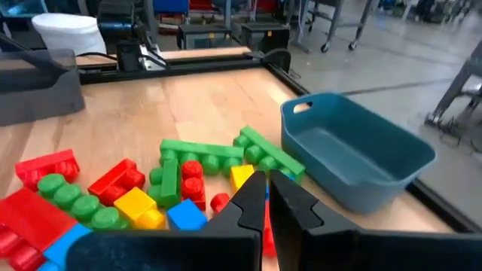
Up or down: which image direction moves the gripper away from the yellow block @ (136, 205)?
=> up
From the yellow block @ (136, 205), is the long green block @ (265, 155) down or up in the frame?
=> up
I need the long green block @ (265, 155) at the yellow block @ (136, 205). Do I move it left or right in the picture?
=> left
